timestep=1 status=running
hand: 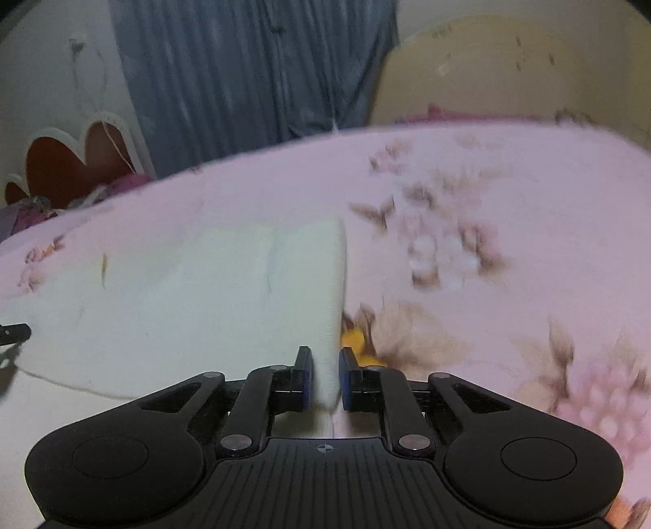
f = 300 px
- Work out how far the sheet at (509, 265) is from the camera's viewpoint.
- 21.2 centimetres
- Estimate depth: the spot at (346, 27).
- 103.9 centimetres
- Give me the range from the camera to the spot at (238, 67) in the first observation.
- 111.8 centimetres
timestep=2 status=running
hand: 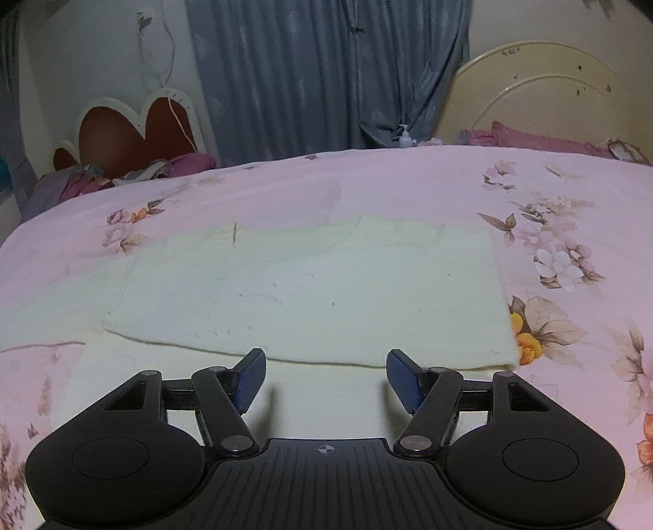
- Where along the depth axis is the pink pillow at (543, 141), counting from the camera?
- 120.9 centimetres
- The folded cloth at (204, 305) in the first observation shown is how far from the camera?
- 22.3 centimetres
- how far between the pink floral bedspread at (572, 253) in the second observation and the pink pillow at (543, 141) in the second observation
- 149.3 centimetres
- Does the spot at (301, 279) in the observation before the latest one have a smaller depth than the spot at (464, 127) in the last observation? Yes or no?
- Yes
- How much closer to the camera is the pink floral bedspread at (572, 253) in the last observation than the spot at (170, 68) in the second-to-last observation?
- 79.3 centimetres
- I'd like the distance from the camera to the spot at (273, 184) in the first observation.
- 36.0 centimetres
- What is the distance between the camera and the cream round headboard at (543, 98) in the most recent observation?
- 110.9 centimetres
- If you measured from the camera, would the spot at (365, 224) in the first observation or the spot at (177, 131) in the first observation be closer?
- The spot at (365, 224) in the first observation
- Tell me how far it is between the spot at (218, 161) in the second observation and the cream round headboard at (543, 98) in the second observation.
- 188.0 centimetres
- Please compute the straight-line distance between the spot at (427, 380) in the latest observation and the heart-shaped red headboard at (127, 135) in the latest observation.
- 206.6 centimetres
